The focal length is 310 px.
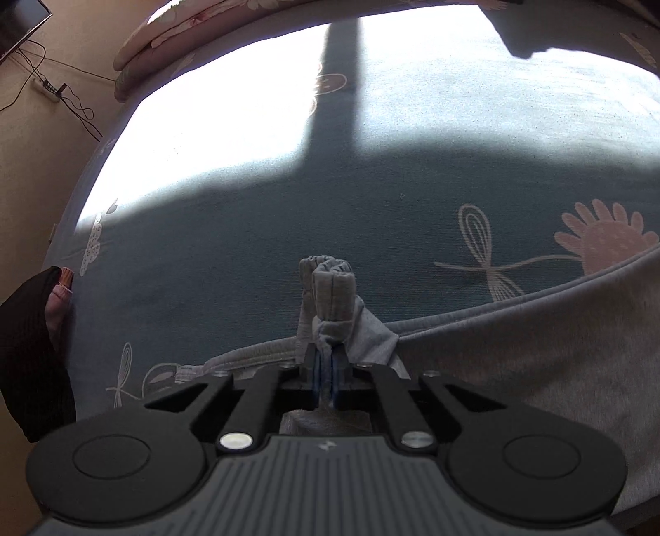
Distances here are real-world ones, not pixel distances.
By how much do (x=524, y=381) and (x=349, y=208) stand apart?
8.73 inches

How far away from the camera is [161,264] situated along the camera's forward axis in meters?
0.368

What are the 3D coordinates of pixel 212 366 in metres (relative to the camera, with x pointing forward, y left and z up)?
(0.282, 0.114, -0.086)

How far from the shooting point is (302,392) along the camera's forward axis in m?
0.102

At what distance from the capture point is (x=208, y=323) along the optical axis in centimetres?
30.9

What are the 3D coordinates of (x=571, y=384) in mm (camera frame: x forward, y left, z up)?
(176, -193, -83)

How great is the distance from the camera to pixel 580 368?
17.7cm

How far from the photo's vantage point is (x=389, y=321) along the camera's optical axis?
9.74 inches

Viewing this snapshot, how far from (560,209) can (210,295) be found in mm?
371

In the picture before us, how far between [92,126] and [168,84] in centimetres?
89.3

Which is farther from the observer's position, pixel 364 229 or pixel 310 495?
pixel 364 229

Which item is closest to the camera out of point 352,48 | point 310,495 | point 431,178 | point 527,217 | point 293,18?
point 310,495

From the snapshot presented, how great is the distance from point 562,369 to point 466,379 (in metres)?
0.084

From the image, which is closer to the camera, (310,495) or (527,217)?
(310,495)

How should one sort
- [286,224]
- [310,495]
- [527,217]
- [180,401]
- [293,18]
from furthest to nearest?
1. [293,18]
2. [286,224]
3. [527,217]
4. [180,401]
5. [310,495]

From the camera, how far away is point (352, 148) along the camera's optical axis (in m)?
0.322

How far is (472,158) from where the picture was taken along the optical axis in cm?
27.0

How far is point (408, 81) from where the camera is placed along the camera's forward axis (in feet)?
1.107

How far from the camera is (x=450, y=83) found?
0.314 metres

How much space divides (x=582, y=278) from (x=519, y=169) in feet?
0.408

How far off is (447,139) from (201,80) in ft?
1.880

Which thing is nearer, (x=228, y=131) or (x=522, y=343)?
(x=522, y=343)

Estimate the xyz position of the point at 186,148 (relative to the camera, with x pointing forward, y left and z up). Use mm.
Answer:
(448, 238, 220)
